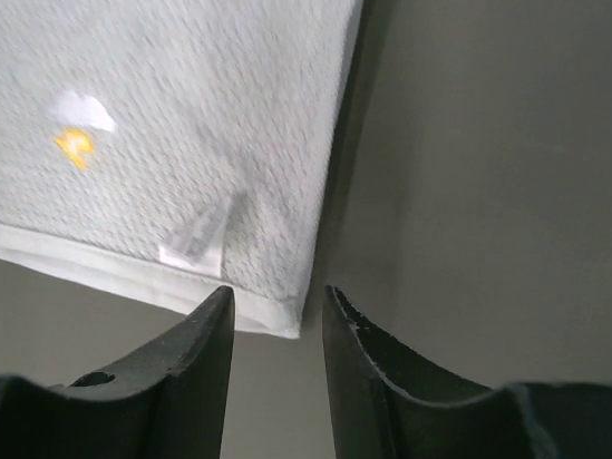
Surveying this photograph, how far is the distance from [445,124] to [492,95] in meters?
0.02

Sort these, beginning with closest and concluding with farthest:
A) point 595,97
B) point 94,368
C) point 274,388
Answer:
point 595,97 < point 274,388 < point 94,368

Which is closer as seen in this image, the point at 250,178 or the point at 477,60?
the point at 477,60

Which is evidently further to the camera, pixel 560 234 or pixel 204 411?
pixel 560 234

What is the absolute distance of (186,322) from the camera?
105 mm

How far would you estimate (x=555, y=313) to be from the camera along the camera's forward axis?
0.16 metres

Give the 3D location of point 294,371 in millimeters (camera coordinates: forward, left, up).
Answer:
(192, 5, -63)

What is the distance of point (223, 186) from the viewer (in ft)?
0.59

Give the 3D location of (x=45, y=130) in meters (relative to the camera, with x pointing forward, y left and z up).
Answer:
(0.196, 0.121, 0.046)

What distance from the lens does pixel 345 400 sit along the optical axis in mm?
94

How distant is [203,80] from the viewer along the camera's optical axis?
17.2 centimetres

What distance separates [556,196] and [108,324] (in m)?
0.20

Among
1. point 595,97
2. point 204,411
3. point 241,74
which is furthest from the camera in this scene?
point 241,74

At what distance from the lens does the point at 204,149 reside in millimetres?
179

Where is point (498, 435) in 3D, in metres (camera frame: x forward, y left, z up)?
(0.036, -0.016, -0.017)

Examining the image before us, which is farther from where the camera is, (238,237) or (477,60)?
(238,237)

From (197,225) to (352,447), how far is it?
126 millimetres

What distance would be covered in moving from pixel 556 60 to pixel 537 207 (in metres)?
0.05

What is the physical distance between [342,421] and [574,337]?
0.11 m

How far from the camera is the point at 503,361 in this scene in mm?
167

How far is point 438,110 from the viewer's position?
0.511ft

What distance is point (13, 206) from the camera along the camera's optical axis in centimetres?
21.2

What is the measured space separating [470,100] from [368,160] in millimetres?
40
